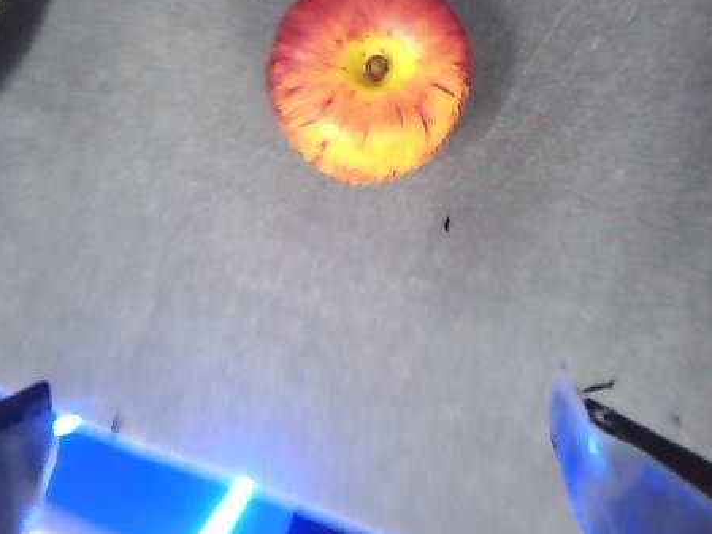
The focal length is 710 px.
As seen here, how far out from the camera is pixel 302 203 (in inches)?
11.60

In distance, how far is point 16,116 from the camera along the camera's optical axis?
0.999 feet

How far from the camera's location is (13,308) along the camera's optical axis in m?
0.306

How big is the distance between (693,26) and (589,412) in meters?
0.215

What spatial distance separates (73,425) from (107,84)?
14.8 centimetres

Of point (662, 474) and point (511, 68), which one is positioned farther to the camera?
point (511, 68)

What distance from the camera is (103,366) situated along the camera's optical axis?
0.303 m

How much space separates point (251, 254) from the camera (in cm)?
29.7

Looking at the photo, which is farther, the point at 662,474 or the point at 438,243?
the point at 438,243

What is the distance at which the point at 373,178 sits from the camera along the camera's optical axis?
241 millimetres

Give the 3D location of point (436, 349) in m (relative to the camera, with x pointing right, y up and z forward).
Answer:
(0.032, -0.033, 0.290)

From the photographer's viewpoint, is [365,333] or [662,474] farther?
[365,333]

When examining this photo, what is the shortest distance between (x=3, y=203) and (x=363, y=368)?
173mm

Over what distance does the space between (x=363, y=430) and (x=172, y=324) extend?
0.092 m

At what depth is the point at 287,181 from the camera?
0.968 ft

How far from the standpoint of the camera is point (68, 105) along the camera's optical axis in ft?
0.992

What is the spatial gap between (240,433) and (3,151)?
0.161 meters

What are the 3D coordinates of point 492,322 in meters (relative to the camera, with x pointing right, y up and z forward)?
(0.054, -0.022, 0.288)

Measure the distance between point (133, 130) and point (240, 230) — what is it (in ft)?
0.207

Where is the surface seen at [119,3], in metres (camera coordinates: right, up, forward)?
(-0.101, 0.112, 0.300)

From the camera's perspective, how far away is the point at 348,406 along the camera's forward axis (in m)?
0.294
